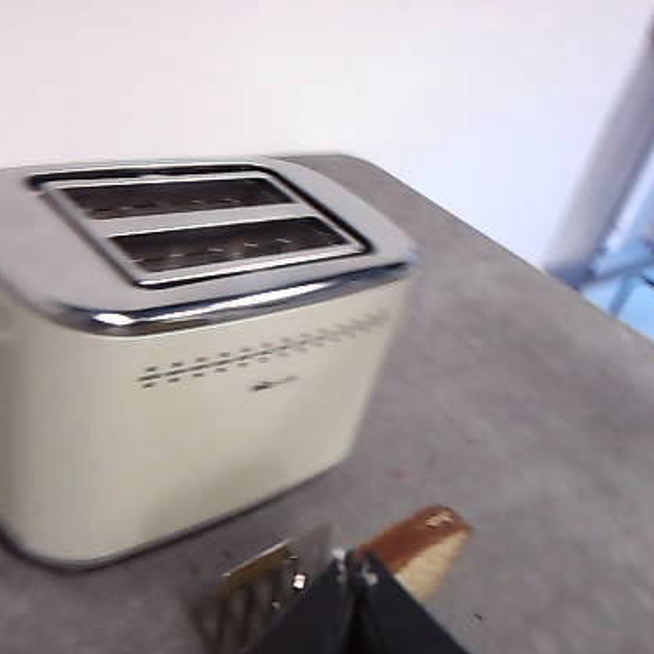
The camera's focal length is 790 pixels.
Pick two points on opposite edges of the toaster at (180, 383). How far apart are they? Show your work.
Actual size ≈ 22.2 cm
Endpoints: (173, 163), (185, 532)
Apparent size = sqrt((185 - 173)^2 + (532 - 163)^2) = 369 px
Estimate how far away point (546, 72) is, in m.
1.441
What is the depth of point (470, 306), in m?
0.865
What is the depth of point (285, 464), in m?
0.503
